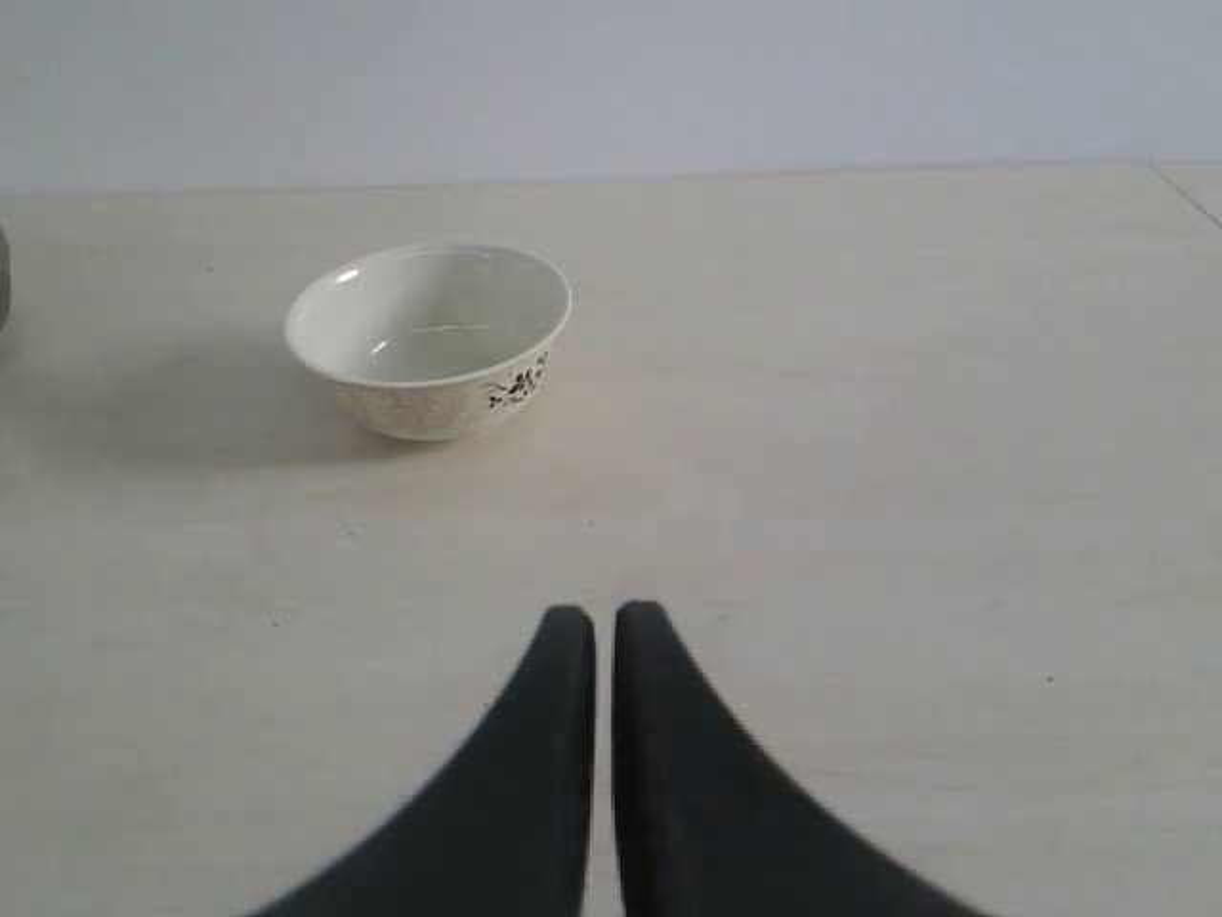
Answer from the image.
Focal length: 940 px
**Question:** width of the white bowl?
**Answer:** That'd be about 11.0 cm.

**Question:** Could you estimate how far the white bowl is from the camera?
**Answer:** About 47.2 cm from the camera.

